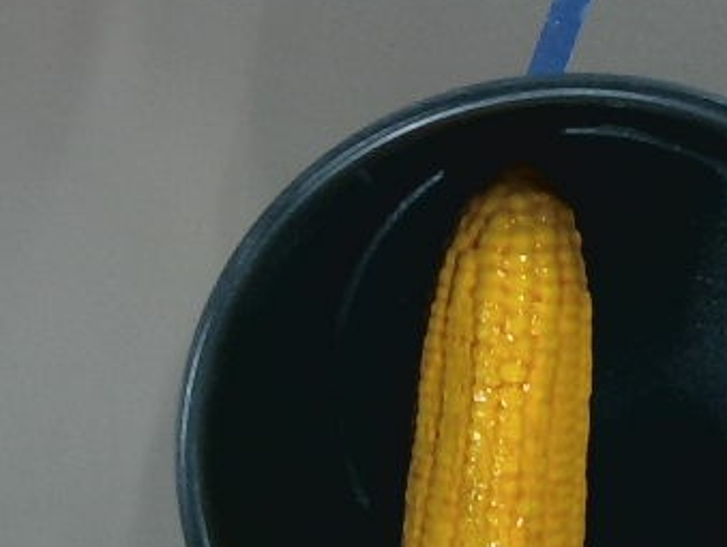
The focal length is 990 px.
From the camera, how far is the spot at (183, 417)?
22.8 cm
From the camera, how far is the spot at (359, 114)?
29.3 cm
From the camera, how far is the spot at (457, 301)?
24.6 cm
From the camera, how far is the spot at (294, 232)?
23.1 cm
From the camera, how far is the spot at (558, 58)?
27.6 cm
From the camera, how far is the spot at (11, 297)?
33.2 cm
